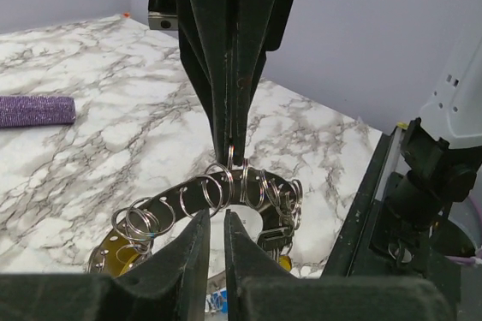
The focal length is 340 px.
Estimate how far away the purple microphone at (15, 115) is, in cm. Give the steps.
Real size ≈ 4.1 cm
Edge pixels: (15, 95), (15, 127)
Size in the image = 127 - 95 = 32 px
Depth = focal length * real size / size in the image = 340 * 4.1 / 32 = 43.6 cm
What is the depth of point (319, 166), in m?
0.538
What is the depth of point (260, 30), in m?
0.145
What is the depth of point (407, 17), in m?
0.616
